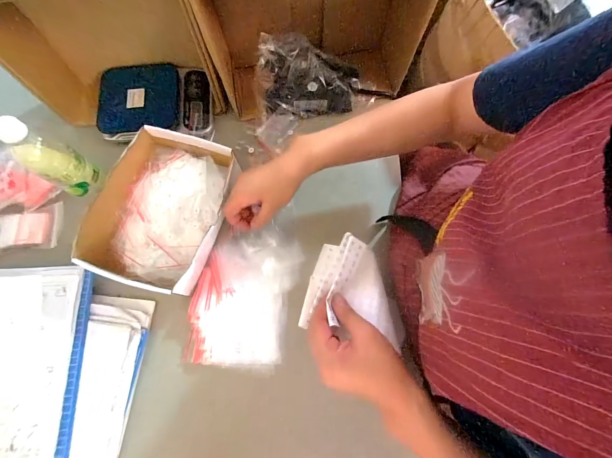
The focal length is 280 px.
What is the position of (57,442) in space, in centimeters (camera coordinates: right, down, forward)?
(-32.3, 27.9, 36.9)

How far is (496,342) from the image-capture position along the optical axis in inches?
7.99

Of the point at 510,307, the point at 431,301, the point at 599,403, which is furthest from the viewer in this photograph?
the point at 431,301

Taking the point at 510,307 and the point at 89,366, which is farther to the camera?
the point at 89,366

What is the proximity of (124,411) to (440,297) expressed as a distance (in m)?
0.436

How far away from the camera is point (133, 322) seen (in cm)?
42.1

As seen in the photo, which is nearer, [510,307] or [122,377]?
[510,307]

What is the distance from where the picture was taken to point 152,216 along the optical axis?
1.521ft

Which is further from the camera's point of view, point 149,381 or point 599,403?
point 149,381

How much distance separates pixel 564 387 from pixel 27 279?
24.22 inches

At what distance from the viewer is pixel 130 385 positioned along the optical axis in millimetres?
398

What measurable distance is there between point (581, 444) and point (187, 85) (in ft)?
2.147

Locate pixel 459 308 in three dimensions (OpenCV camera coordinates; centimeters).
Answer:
(12.8, 6.6, 23.6)

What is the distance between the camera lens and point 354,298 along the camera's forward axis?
0.351m

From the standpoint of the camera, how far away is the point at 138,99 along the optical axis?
51.5 cm

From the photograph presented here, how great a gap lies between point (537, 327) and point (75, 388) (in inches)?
21.15

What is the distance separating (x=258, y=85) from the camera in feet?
1.540

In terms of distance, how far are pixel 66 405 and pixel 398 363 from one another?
1.444 feet

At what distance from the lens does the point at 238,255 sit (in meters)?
0.451

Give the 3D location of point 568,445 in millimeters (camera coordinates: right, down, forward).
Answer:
(146, 121, 158)

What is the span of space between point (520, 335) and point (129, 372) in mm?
467

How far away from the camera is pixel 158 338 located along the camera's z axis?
0.424 meters

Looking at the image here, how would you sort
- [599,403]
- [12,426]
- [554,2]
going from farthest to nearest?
1. [554,2]
2. [12,426]
3. [599,403]
